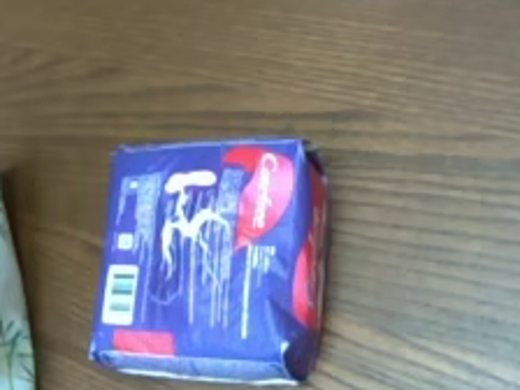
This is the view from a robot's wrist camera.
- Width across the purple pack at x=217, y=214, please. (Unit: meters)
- 0.123 meters
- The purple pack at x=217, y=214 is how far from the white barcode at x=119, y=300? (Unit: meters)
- 0.074 meters
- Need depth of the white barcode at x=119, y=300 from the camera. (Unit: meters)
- 0.423 meters
